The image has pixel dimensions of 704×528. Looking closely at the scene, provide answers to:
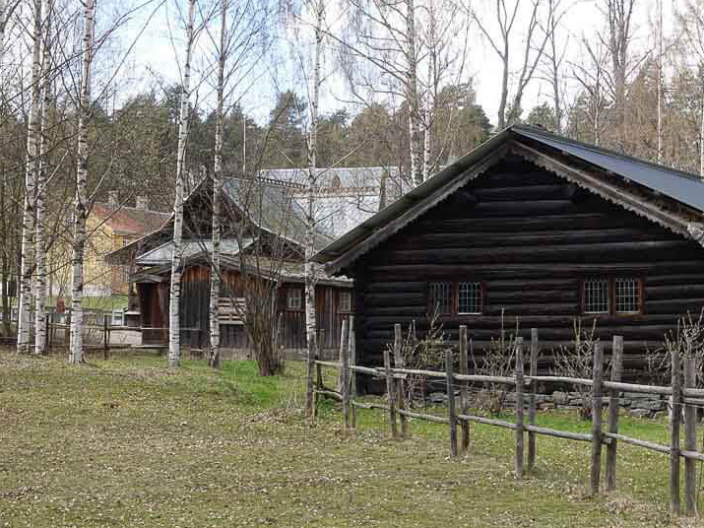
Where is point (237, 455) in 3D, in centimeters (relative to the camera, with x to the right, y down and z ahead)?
(-159, 267, 1488)

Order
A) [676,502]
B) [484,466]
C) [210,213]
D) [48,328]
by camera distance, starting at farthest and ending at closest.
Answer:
[210,213] → [48,328] → [484,466] → [676,502]

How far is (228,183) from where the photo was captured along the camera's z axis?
1648 inches

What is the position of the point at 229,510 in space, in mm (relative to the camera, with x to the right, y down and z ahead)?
(-1263, 2557, 11046)

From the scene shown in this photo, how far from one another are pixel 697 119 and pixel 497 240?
2814cm

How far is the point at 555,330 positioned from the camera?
21.2 m

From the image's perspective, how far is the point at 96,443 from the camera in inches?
622

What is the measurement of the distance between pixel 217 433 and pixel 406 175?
2528 cm

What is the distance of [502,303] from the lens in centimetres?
2166

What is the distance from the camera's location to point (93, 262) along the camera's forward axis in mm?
72426

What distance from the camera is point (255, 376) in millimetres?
27548

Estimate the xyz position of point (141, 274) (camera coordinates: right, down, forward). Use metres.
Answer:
(-7.41, 0.36, 37.69)

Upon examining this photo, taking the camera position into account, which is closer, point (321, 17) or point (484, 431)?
point (484, 431)

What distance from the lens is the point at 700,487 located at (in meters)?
12.7

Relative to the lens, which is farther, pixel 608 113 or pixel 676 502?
pixel 608 113

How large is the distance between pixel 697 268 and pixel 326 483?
1013 centimetres

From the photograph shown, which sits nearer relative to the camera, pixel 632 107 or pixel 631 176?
pixel 631 176

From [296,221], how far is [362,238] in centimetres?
2052

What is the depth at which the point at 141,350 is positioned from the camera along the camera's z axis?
34941 millimetres

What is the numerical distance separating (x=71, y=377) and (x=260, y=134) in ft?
120

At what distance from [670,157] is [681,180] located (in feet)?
66.3

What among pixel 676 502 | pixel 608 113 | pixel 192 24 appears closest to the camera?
pixel 676 502

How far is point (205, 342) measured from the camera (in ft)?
121
